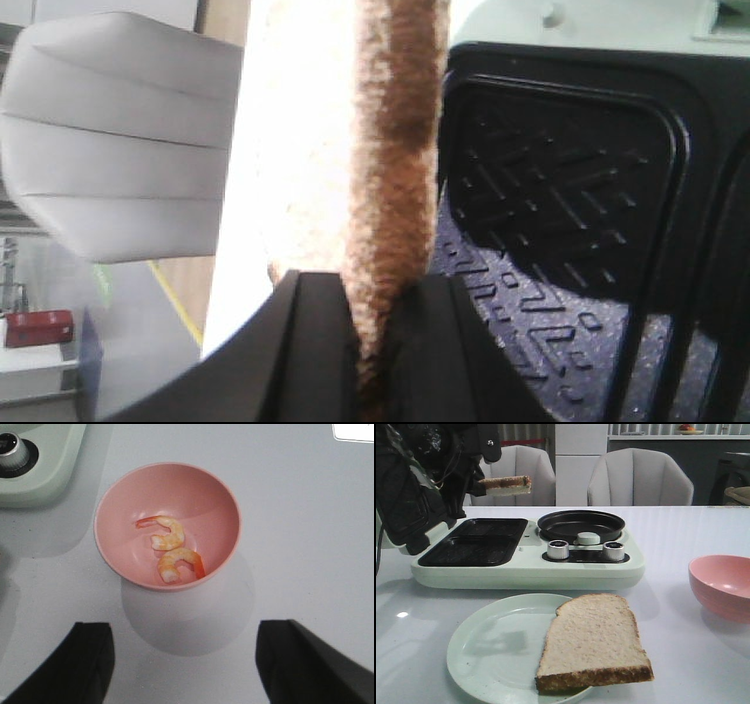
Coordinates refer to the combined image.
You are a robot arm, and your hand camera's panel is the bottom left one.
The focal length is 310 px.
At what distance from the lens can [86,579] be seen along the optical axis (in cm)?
32.7

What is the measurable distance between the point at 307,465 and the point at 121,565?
0.259 metres

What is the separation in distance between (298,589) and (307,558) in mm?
36

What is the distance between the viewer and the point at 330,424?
41.7 cm

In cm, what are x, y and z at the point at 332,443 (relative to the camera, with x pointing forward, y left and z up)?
(40.4, -18.3, 15.2)

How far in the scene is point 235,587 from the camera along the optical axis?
32.5cm

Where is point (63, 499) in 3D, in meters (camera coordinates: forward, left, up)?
(0.365, 0.144, 0.075)

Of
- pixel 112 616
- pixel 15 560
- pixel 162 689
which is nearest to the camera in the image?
pixel 162 689

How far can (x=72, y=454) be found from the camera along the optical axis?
33.0cm

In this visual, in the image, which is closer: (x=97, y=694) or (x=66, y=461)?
(x=97, y=694)

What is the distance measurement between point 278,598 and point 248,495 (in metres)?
0.126

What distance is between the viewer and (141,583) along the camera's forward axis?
260 mm

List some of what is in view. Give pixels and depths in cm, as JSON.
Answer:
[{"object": "pink bowl", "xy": [231, 516], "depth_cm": 30.0}]

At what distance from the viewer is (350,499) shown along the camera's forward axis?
36.9cm

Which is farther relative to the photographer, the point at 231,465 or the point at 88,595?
the point at 231,465

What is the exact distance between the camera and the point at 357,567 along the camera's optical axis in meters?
0.335

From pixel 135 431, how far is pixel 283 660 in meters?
0.389

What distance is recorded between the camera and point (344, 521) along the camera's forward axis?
0.357 metres
